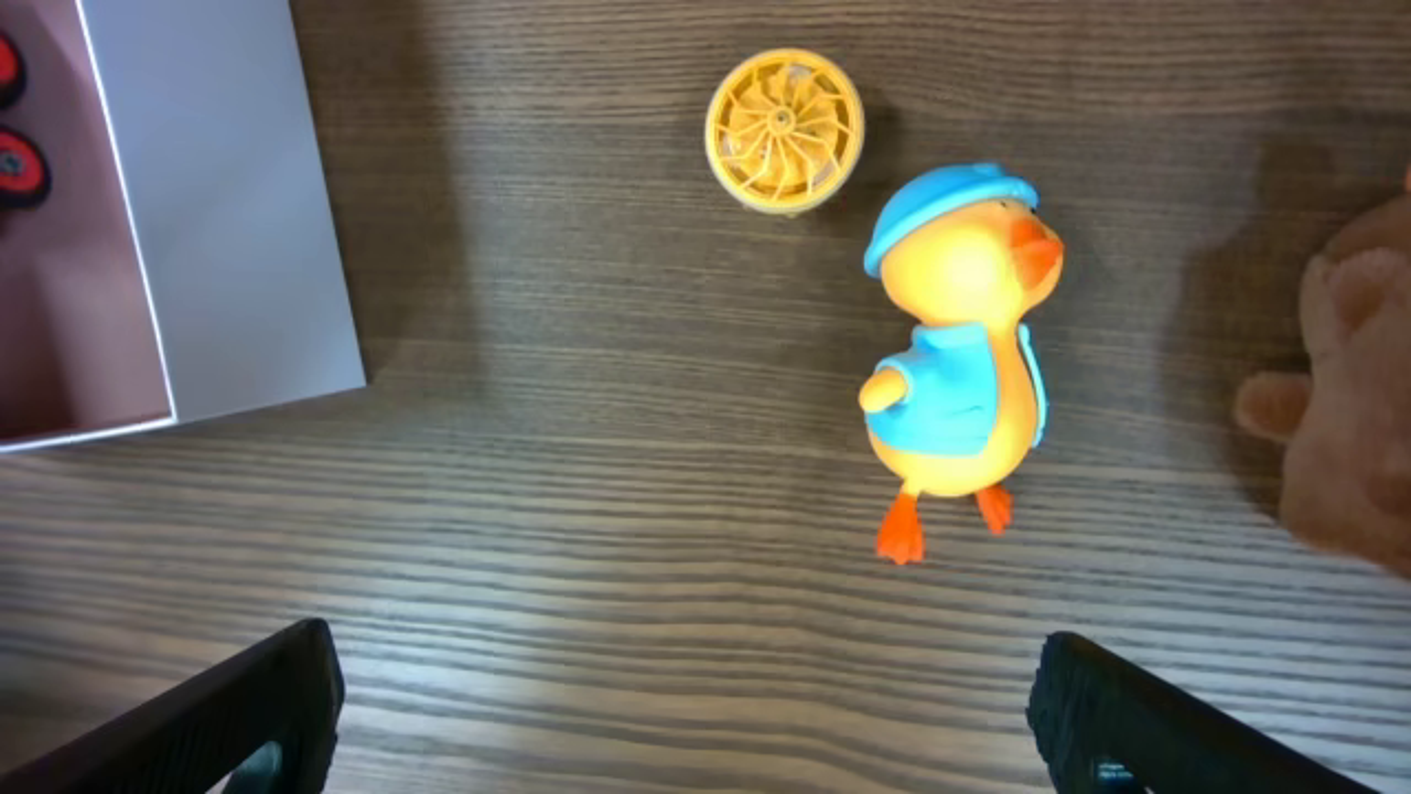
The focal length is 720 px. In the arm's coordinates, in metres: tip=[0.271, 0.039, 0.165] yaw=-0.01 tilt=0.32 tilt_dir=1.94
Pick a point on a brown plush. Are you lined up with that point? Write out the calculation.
Brown plush: at (1334, 411)
Going straight down, the gripper lands at: (758, 425)
Gap right in the picture: about 0.171 m
Gap up in the picture: about 0.017 m
Picture right, in the arm's axes = (cos(yaw), sin(yaw)) = (cos(-0.01), sin(-0.01)) = (1.000, -0.010)
Picture up, in the arm's axes = (-sin(yaw), cos(yaw)) = (0.010, 1.000)
Move = gap right * picture right + gap up * picture up = 0.171 * (1.000, -0.010) + 0.017 * (0.010, 1.000) = (0.171, 0.015) m
New position = tip + move = (0.271, 0.039) + (0.171, 0.015) = (0.442, 0.054) m
Distance to move = sqrt(0.171^2 + 0.015^2) = 0.172 m
Lined up (within 0.02 m)? 0.172 >= 0.02, so no
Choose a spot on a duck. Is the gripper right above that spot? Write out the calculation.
Duck: at (962, 256)
Going straight down, the gripper lands at: (758, 425)
Gap right in the picture: about 0.060 m
Gap up in the picture: about 0.060 m
Picture right, in the arm's axes = (cos(yaw), sin(yaw)) = (cos(-0.01), sin(-0.01)) = (1.000, -0.010)
Picture up, in the arm's axes = (-sin(yaw), cos(yaw)) = (0.010, 1.000)
Move = gap right * picture right + gap up * picture up = 0.060 * (1.000, -0.010) + 0.060 * (0.010, 1.000) = (0.061, 0.059) m
New position = tip + move = (0.271, 0.039) + (0.061, 0.059) = (0.332, 0.098) m
Distance to move = sqrt(0.061^2 + 0.059^2) = 0.085 m
Lined up (within 0.02 m)? 0.085 >= 0.02, so no
